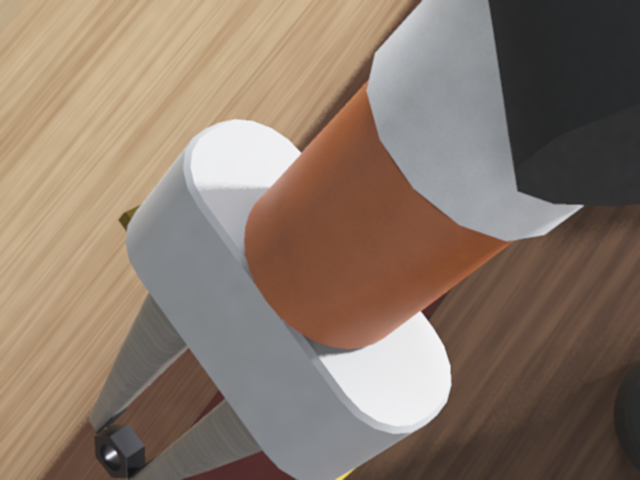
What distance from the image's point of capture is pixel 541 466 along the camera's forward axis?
80.8 cm

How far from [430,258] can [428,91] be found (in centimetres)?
4.9

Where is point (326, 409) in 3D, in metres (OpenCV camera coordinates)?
(0.002, 0.049, 0.313)

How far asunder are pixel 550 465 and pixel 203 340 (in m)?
0.532

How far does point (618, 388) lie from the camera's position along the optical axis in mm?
819

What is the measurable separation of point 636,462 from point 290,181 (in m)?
0.582

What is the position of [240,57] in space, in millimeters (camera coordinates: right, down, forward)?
(-53, -123, 728)

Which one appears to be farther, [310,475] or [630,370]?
[630,370]

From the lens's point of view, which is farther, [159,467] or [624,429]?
[624,429]

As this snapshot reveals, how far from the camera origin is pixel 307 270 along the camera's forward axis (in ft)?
0.950

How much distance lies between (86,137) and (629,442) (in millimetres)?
454

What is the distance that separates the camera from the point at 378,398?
31.3 centimetres

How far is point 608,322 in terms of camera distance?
0.835 meters

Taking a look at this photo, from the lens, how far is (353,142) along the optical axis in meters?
0.268

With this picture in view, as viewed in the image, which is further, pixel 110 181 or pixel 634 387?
pixel 634 387

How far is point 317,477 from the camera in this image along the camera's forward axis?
1.114 ft

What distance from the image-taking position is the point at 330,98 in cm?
106.9

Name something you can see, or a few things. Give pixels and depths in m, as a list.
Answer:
- nut [119,451]: 0.433 m
